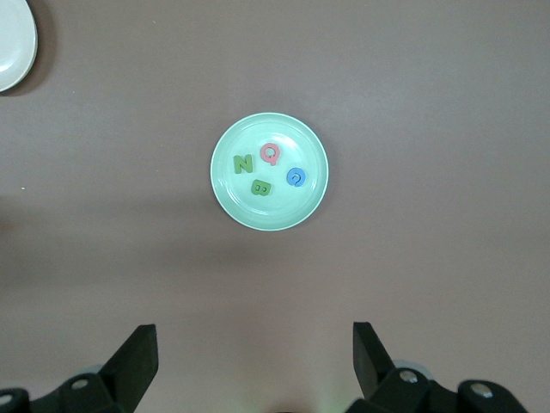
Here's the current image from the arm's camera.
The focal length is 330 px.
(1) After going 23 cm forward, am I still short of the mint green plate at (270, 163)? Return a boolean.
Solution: true
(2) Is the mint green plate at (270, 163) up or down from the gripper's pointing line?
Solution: up
